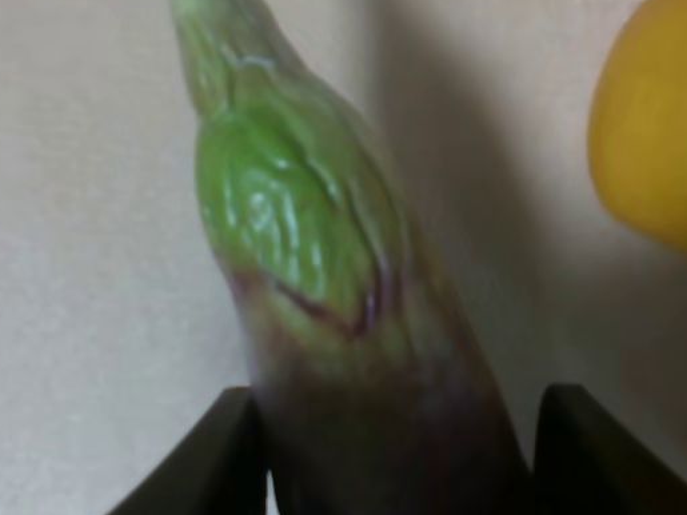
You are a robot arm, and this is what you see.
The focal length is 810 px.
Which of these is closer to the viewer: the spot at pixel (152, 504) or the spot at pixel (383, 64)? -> The spot at pixel (152, 504)
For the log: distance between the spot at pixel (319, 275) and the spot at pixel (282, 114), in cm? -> About 2.0 centimeters
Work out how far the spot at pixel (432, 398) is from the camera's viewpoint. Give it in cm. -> About 9.9 centimeters
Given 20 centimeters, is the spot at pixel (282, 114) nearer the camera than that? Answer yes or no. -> Yes
